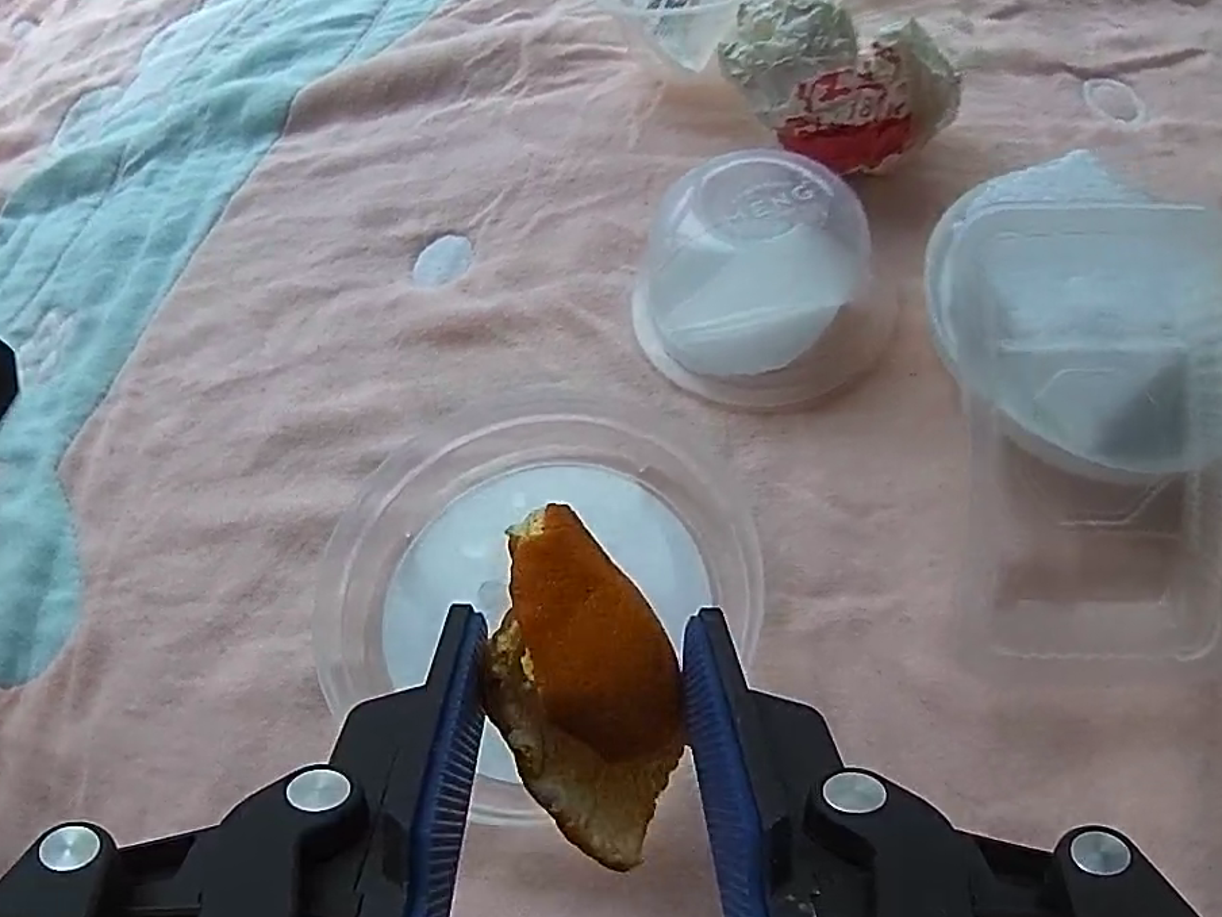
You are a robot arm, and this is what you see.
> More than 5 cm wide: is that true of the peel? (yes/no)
no
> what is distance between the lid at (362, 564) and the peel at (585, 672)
~9.8 cm
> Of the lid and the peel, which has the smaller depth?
the peel
